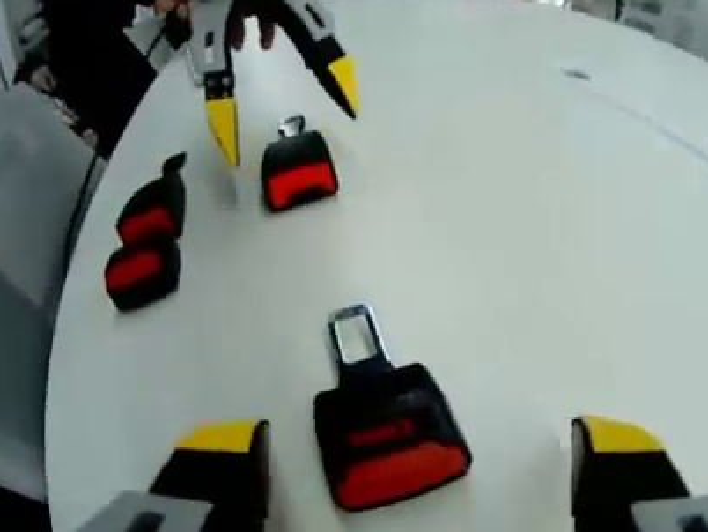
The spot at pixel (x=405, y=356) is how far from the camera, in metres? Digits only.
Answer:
0.163
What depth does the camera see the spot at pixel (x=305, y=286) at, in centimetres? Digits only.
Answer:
20.3
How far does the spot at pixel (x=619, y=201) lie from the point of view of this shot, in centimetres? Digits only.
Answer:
20.3
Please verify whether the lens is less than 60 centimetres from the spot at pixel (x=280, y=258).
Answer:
yes
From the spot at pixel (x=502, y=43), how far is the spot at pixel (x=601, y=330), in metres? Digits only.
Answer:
0.538
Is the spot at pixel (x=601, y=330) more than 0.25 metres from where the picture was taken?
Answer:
no
